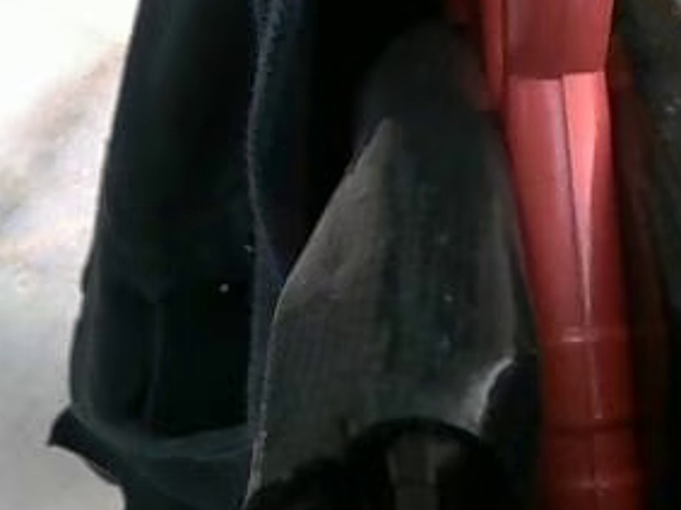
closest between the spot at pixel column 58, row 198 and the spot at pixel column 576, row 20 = The spot at pixel column 576, row 20.
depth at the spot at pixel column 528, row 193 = 6.7 centimetres.
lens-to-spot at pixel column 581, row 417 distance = 6.5 centimetres.
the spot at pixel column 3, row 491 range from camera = 80.7 centimetres.
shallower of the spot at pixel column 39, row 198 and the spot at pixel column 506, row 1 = The spot at pixel column 506, row 1.
